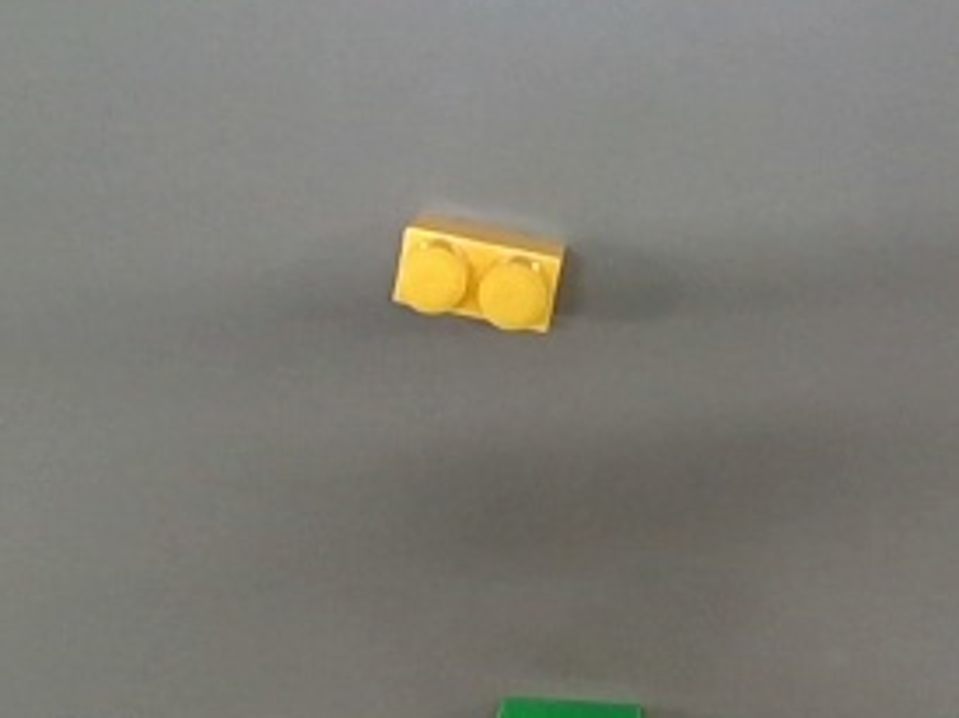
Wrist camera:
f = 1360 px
- Width across the yellow block, please.
- My estimate is 3.6 cm.
- Depth of the yellow block from the viewer?
- 52.4 cm, roughly.
- What's the overall length of the yellow block?
- Somewhere around 6.1 cm.
